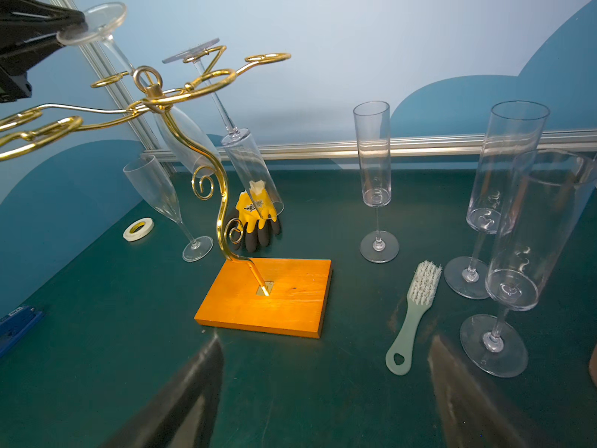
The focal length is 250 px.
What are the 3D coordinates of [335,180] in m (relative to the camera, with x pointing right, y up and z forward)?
(0.100, 0.110, 0.645)

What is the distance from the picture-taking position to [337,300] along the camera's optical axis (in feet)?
1.341

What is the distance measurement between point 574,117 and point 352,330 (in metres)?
0.557

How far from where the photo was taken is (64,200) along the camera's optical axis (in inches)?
28.84

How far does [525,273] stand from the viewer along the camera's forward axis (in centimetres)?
20.6

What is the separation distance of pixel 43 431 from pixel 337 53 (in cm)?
75.2

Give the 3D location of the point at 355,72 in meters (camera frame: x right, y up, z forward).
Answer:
(0.126, 0.308, 0.515)

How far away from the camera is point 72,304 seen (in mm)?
582

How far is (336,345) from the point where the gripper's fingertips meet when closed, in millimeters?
293

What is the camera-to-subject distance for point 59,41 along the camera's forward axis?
260mm

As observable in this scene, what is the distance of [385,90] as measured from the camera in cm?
51.6

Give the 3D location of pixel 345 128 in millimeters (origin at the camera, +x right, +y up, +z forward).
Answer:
(121, 226, 610)

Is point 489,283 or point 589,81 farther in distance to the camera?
point 589,81

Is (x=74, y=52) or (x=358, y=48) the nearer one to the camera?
(x=358, y=48)

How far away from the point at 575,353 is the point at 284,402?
350 millimetres

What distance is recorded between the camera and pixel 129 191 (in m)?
0.872

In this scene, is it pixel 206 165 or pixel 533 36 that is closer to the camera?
pixel 206 165

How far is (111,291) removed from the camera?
1.899 feet

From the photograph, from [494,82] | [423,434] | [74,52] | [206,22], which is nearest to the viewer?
[423,434]

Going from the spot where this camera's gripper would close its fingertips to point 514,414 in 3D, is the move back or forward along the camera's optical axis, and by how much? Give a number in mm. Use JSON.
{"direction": "back", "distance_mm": 39}

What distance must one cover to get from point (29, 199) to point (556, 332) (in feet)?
3.478

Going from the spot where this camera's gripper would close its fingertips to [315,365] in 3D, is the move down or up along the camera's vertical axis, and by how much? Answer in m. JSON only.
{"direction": "down", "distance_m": 0.135}

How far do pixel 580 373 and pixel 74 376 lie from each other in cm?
69.7

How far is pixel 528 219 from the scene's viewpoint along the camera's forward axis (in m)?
0.178

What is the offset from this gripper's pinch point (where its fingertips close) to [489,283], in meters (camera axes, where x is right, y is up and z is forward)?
(0.187, -0.013, 0.144)

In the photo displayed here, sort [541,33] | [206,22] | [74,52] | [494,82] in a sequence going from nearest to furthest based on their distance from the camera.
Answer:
[541,33] < [494,82] < [206,22] < [74,52]

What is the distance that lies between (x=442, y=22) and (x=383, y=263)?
417 millimetres
